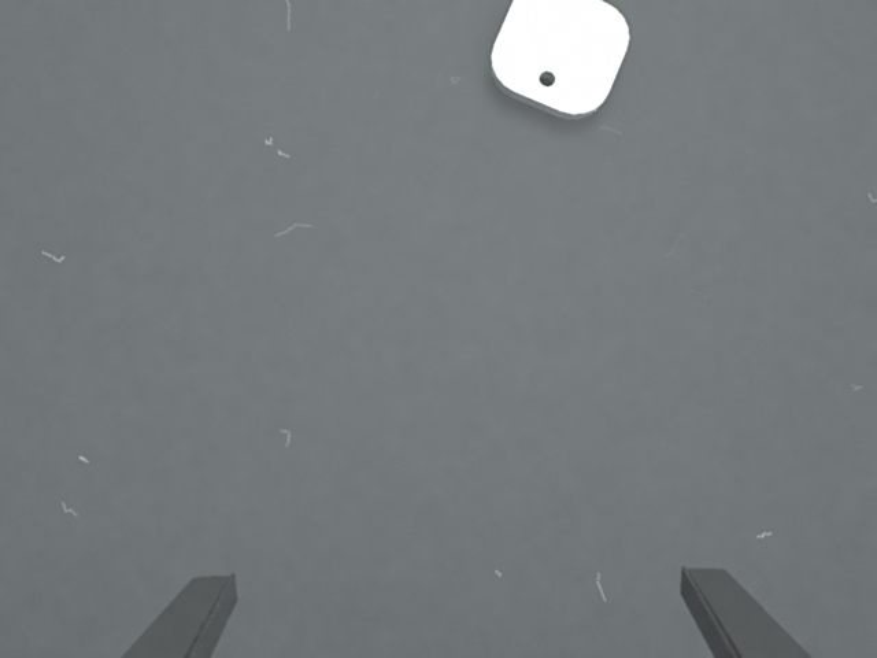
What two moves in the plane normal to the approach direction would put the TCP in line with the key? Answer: Right 2.3 cm, then up 9.2 cm
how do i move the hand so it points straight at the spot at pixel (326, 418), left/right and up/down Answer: Left 2.7 cm, then up 1.7 cm
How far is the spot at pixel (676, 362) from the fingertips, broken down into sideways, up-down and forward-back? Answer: Right 4.8 cm, then up 2.7 cm, then forward 4.1 cm
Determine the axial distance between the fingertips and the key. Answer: Approx. 5.9 cm
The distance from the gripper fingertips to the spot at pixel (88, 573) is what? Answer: Approx. 7.9 cm
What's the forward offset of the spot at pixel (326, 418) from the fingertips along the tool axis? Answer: Approx. 3.4 cm
